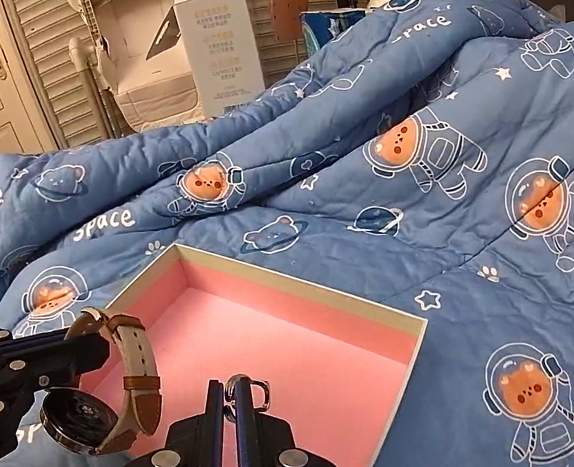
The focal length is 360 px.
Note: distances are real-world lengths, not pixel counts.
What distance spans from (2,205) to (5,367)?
293 mm

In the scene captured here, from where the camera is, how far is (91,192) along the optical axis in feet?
1.119

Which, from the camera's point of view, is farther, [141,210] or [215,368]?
[141,210]

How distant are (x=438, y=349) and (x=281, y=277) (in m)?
0.125

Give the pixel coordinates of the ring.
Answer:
(258, 390)

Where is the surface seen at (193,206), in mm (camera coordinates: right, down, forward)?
(-95, -29, 365)

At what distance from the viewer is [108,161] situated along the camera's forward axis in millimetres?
345

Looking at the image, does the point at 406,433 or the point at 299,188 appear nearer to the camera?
the point at 406,433

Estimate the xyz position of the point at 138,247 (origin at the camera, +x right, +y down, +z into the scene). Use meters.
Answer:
(-0.148, 0.011, 0.341)

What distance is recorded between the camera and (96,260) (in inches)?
12.57

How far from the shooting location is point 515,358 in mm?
219

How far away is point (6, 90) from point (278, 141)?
6.634ft

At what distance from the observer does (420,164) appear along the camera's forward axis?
1.007 ft

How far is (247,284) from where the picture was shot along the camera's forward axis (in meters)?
0.265

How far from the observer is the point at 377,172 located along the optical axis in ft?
1.088

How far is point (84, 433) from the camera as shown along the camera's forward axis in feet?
0.377

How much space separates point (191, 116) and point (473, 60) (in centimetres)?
103.8
